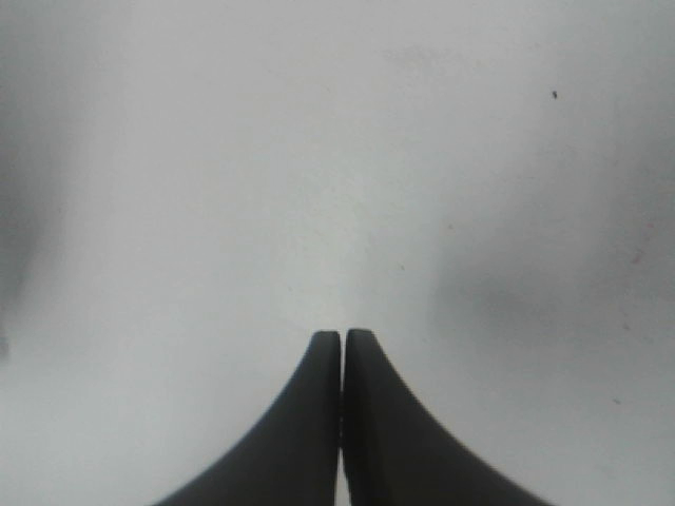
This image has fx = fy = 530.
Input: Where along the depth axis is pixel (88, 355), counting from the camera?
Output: The camera is 22.4 cm from pixel (88, 355).
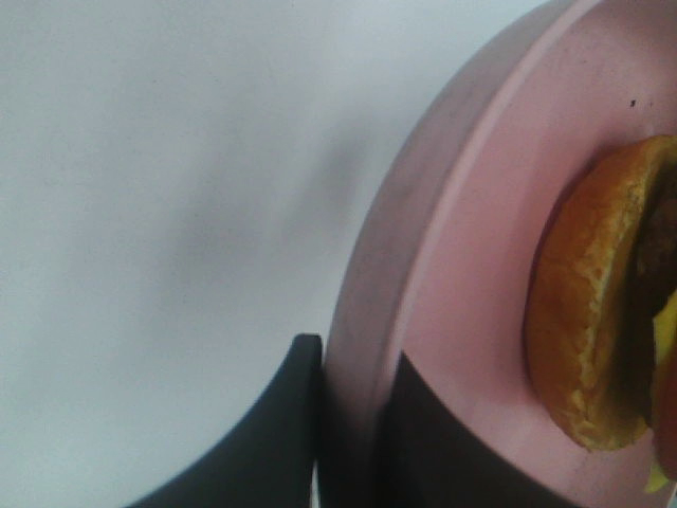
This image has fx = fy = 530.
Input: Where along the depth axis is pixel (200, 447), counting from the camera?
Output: The camera is 22.4 cm from pixel (200, 447).
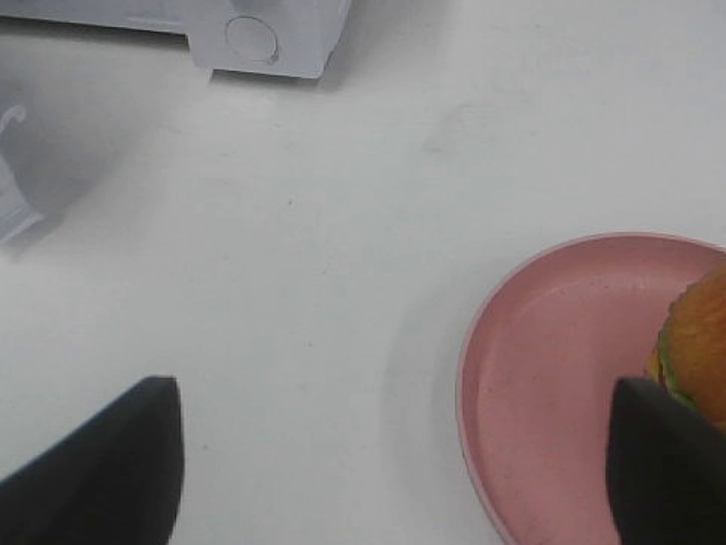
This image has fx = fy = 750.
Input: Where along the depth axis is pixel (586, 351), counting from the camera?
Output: The camera is 37.0 cm from pixel (586, 351).
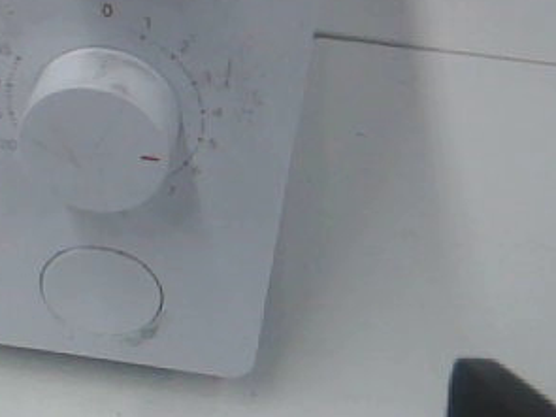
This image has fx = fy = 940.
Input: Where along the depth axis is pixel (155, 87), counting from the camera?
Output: The camera is 21.4 cm from pixel (155, 87).
